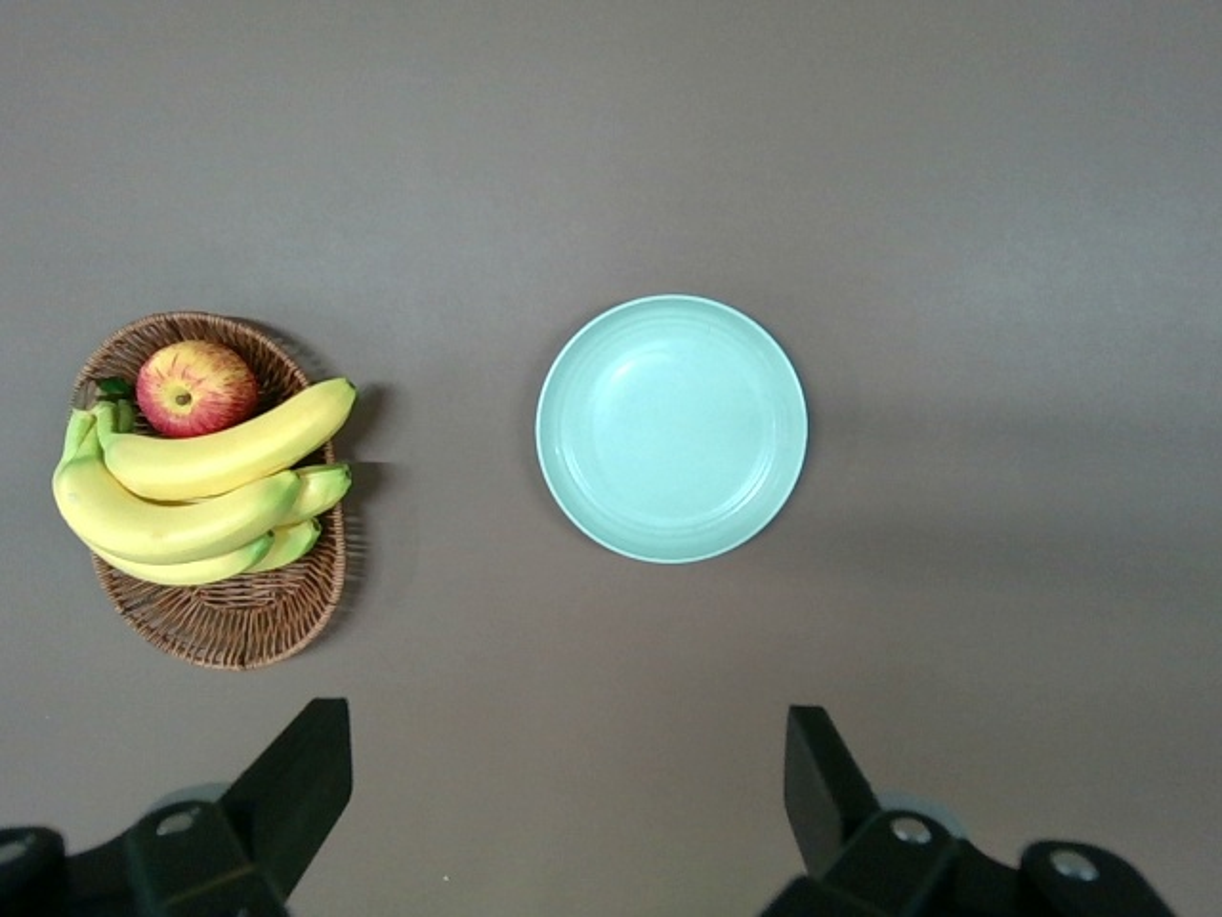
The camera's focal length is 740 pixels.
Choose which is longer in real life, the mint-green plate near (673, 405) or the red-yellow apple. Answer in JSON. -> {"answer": "mint-green plate"}
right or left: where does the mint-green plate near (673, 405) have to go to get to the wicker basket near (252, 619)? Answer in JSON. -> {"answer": "left"}
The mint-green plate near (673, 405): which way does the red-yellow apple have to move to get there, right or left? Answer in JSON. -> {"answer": "right"}
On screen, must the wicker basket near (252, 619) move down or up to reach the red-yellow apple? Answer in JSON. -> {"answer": "up"}
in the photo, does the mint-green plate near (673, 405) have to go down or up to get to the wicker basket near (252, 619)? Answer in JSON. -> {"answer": "down"}
